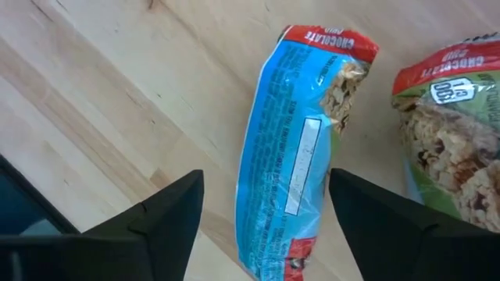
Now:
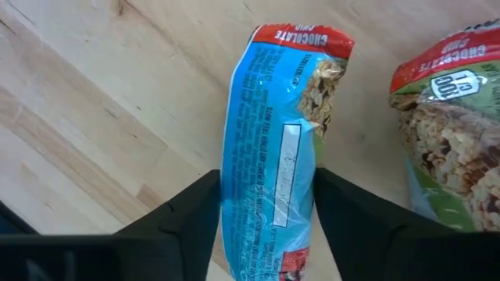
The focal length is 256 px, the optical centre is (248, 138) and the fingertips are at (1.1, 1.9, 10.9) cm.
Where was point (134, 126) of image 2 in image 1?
[153, 112]
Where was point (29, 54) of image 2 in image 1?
[62, 40]
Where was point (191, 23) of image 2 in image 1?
[214, 20]
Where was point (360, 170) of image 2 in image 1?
[363, 165]
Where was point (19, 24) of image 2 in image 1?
[55, 12]
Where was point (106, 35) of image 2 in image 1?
[135, 26]
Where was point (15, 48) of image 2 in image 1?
[50, 33]
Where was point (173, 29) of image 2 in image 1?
[198, 25]
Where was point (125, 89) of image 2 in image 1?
[148, 77]
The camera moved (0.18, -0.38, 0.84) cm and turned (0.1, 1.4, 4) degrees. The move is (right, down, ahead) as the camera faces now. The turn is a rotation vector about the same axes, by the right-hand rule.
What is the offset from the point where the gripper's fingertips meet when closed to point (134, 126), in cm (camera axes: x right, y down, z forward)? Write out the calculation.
Match in image 1: (153, 112)
Lens distortion: small
Corrected for the turn = (153, 112) rotated by (-0.1, -1.4, -4) degrees = (144, 119)
Disparity in x = 144 - 134 = 10 px
Pixels from centre = 144 - 248 = -104 px
Depth = (focal length * move right - pixels from centre * move ahead) / disparity = (256 * 0.18 - (-104) * 0.84) / 10 = (46.08 - (-87.36)) / 10 = 133.44 / 10 = 13.3 cm
Right of the camera = (x - centre x) * depth / focal length = (134 - 248) * 13.3 / 256 = -5.9 cm
Down from the camera = (y - centre y) * depth / focal length = (126 - 138) * 13.3 / 256 = -0.6 cm
Offset = (right, down, depth) - fingertips = (-5.9, -0.6, 13.3) - (1.1, 1.9, 10.9) = (-7.0, -2.5, 2.4) cm
Between the fingers? no
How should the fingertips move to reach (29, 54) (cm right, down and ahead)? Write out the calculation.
Match in image 1: (62, 40)
Lens distortion: small
Corrected for the turn = (62, 40) rotated by (-0.1, -1.4, -4) degrees = (46, 52)
Disparity in x = 46 - 29 = 17 px
Pixels from centre = 46 - 248 = -202 px
Depth = (focal length * move right - pixels from centre * move ahead) / disparity = (256 * 0.18 - (-202) * 0.84) / 17 = (46.08 - (-169.68)) / 17 = 215.76 / 17 = 12.7 cm
Right of the camera = (x - centre x) * depth / focal length = (29 - 248) * 12.7 / 256 = -10.9 cm
Down from the camera = (y - centre y) * depth / focal length = (54 - 138) * 12.7 / 256 = -4.2 cm
Offset = (right, down, depth) - fingertips = (-10.9, -4.2, 12.7) - (1.1, 1.9, 10.9) = (-12.0, -6.1, 1.8) cm
Between the fingers? no
